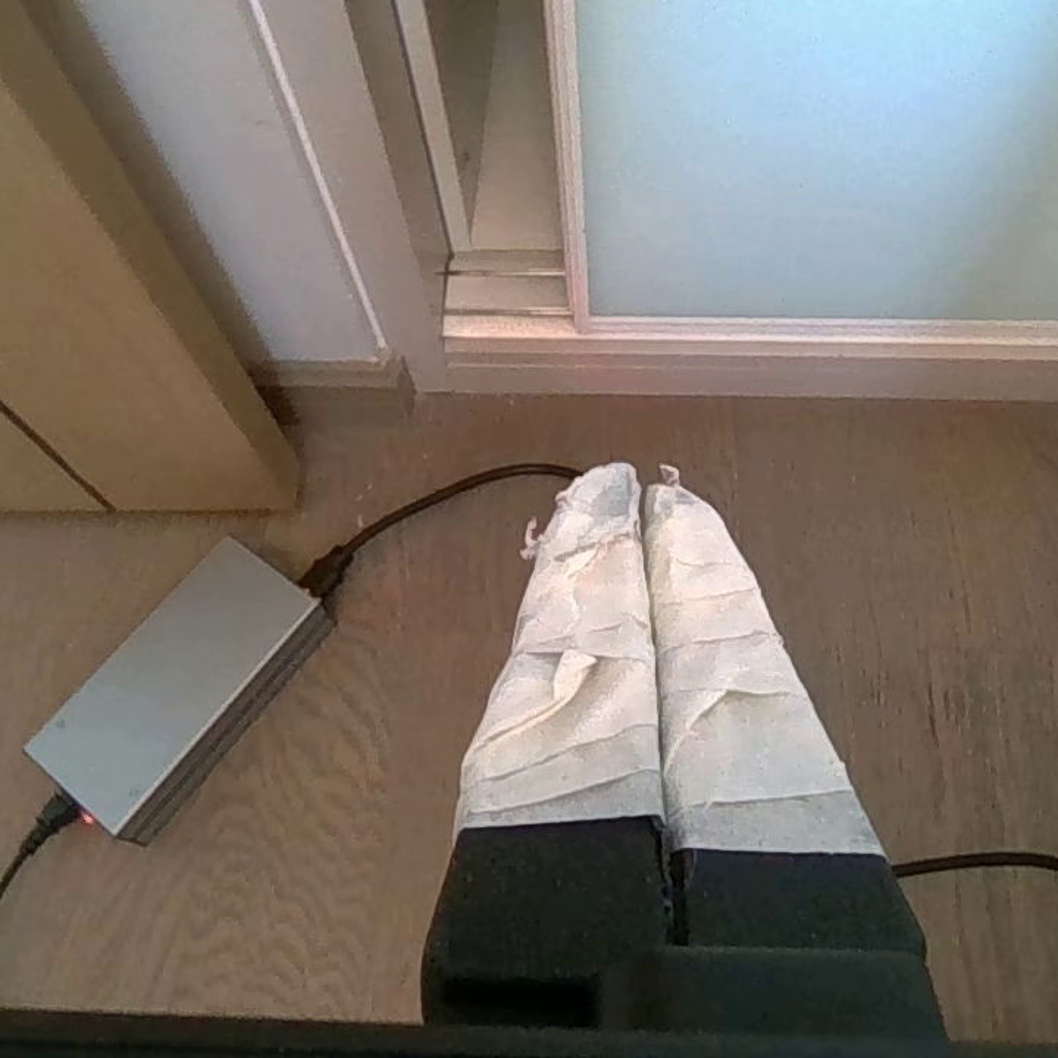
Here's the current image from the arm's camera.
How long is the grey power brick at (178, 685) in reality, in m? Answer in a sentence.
The physical length of the grey power brick at (178, 685) comes to roughly 0.215 m.

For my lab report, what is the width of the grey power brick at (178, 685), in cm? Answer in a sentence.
To fit around the grey power brick at (178, 685), the fingers should spread 11.4 cm.

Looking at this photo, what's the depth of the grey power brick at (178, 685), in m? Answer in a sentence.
The z-distance from the camera to the grey power brick at (178, 685) is 0.705 m.

